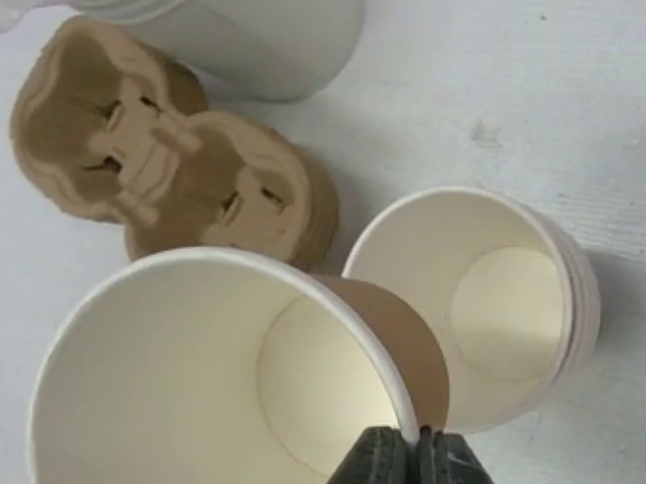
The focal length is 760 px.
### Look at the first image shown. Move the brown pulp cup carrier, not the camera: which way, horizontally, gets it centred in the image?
Right.

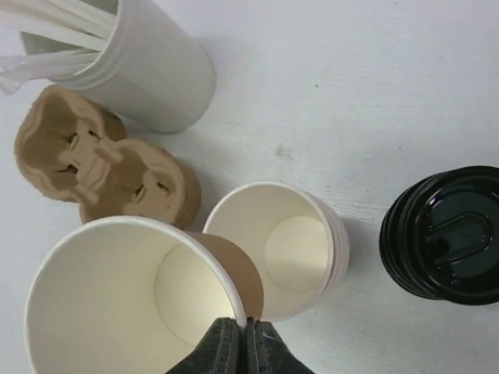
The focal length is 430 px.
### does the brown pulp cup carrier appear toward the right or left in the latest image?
Left.

